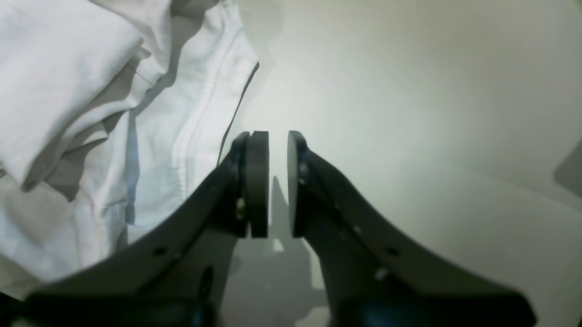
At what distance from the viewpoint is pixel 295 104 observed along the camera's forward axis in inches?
7.32

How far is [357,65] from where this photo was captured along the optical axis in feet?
0.630

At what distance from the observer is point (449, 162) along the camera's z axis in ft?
0.661

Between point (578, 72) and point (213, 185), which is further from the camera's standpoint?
point (578, 72)

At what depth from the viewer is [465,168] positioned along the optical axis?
0.667ft

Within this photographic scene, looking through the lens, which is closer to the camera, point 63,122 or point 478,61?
point 63,122

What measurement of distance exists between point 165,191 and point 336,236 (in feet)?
0.467

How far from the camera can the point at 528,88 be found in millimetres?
211

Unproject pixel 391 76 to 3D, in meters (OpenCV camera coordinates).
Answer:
(0.079, -0.068, 0.195)

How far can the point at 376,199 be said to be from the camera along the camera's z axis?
0.194 m

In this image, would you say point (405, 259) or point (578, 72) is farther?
point (578, 72)

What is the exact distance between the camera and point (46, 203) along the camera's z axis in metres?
0.161

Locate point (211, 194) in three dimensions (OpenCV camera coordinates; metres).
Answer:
(-0.025, 0.010, 0.078)

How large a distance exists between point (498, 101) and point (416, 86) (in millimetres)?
75

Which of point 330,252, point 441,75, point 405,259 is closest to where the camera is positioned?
point 405,259

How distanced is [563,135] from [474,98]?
0.095 m

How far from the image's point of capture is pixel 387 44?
195 millimetres

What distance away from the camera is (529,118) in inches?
8.31

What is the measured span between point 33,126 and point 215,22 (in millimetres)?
128

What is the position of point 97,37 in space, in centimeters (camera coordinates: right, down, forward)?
(-11.8, -7.7, 15.0)

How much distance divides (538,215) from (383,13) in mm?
216

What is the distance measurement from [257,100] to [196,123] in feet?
0.152

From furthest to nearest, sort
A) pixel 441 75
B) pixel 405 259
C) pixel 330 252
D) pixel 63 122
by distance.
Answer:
1. pixel 441 75
2. pixel 63 122
3. pixel 330 252
4. pixel 405 259
